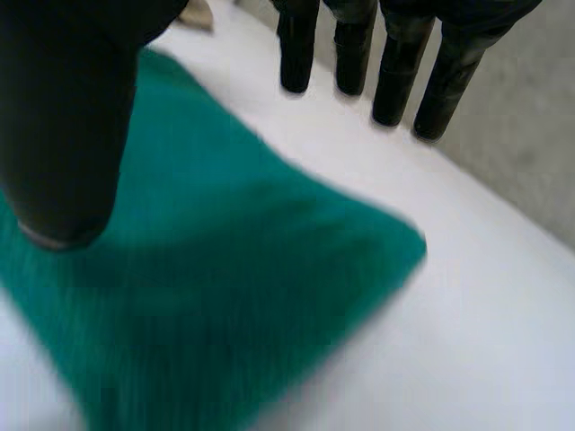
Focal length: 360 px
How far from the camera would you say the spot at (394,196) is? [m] Approximately 0.371m.
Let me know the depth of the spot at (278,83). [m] Approximately 0.498m.
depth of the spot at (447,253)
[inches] Approximately 12.8in.
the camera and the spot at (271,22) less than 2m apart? Yes.
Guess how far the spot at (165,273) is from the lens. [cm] Approximately 16.8cm.
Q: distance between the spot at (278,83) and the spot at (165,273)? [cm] Approximately 39.5cm.
